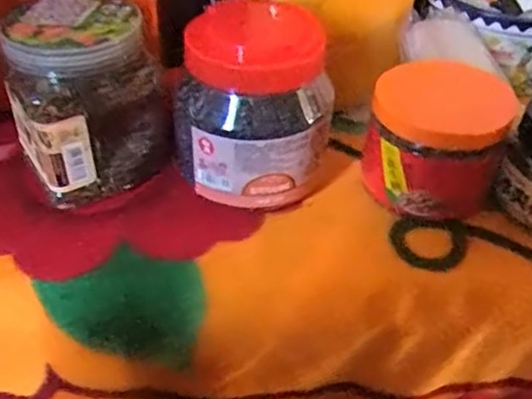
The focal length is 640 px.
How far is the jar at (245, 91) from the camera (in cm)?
47.3
